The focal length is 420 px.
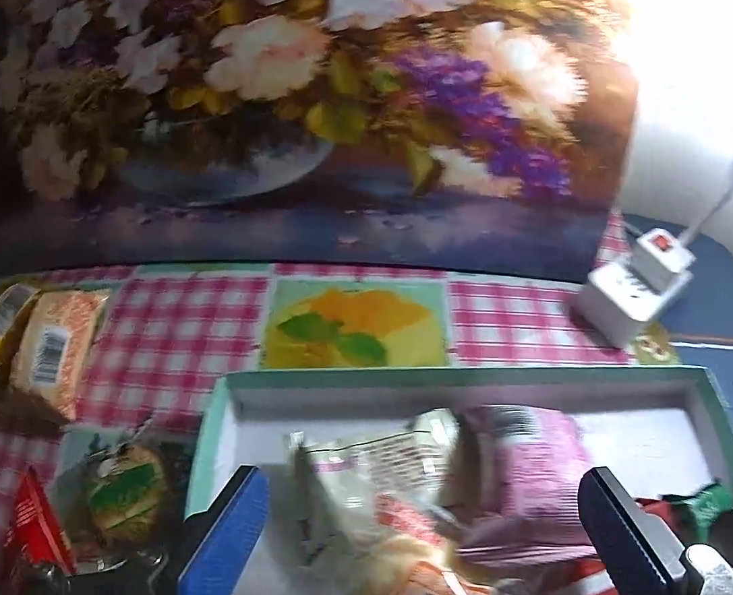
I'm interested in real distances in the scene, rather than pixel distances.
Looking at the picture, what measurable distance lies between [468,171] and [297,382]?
0.17m

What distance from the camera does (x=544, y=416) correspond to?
6.71 inches

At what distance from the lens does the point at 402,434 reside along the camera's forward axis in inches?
7.35

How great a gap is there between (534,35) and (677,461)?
0.913ft

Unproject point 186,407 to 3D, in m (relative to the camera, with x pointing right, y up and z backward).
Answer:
(-0.107, -0.060, -0.219)

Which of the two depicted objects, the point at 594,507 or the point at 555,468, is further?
the point at 555,468

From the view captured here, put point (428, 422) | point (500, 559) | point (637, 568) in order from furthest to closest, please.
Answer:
point (428, 422) → point (500, 559) → point (637, 568)

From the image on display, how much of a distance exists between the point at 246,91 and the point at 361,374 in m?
0.19

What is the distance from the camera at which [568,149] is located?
240mm

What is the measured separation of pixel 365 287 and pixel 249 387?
0.11m

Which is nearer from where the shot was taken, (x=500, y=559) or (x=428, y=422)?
(x=500, y=559)

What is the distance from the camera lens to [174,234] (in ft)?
0.96

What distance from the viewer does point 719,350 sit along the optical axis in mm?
245

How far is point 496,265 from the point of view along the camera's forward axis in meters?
0.29

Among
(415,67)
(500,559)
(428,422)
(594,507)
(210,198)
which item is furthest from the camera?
(210,198)

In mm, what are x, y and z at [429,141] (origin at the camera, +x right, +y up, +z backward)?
(37, 100, -248)

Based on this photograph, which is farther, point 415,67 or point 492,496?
point 415,67

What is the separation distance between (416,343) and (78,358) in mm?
224

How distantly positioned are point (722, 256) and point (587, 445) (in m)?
0.34

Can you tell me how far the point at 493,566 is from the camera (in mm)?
115

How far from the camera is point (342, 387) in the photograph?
0.673 ft

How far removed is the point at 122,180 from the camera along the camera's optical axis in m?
0.27

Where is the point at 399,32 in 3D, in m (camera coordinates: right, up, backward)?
(0.014, 0.162, -0.213)
